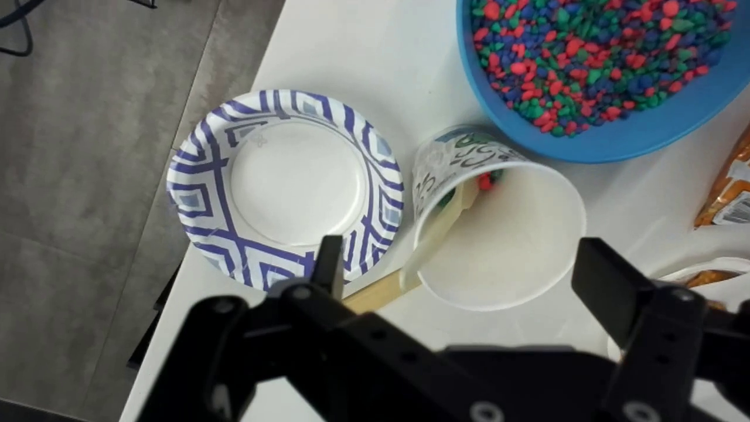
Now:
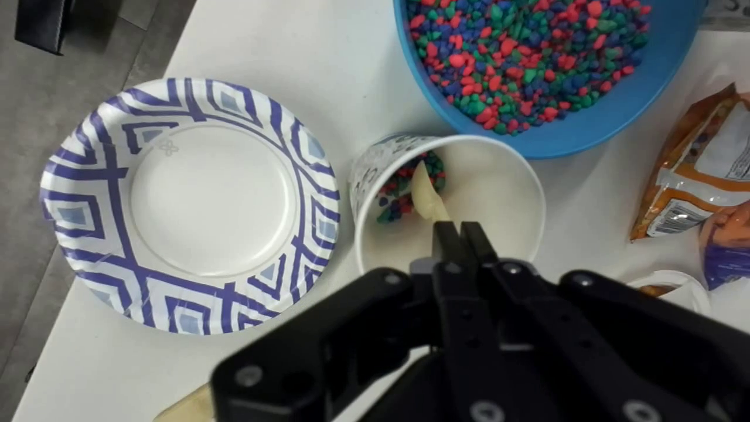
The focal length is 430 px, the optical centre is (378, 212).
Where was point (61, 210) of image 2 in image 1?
[182, 197]
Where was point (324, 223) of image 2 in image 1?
[390, 210]
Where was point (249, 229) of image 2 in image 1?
[326, 208]
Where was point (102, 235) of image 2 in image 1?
[211, 214]
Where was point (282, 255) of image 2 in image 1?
[353, 232]
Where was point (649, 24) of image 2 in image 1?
[732, 22]
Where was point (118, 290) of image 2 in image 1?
[224, 257]
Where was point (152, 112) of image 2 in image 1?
[247, 118]
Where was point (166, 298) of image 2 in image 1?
[260, 263]
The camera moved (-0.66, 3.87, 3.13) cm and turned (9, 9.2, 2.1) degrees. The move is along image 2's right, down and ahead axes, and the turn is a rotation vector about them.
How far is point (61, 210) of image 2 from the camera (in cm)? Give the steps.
Match in image 1: (182, 197)
Lens distortion: small
Corrected for the turn = (182, 197) rotated by (-9, -9.2, -2.1) degrees = (90, 276)
Parallax in y = 276 − 210 = 66 px
Pixels from centre = 276 − 212 = 64 px
Depth = (focal length × move down − pixels from centre × move ahead) / parallax = (430 × 3.87 − 64 × 3.13) / 66 = (1664.1 − 200.32) / 66 = 1463.78 / 66 = 22.2 cm
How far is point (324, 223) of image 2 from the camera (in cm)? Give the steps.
Match in image 1: (390, 210)
Lens distortion: small
Corrected for the turn = (390, 210) rotated by (-9, -9.2, -2.1) degrees = (321, 279)
Parallax in y = 279 − 223 = 56 px
Pixels from centre = 279 − 212 = 67 px
Depth = (focal length × move down − pixels from centre × move ahead) / parallax = (430 × 3.87 − 67 × 3.13) / 56 = (1664.1 − 209.71) / 56 = 1454.39 / 56 = 26.0 cm
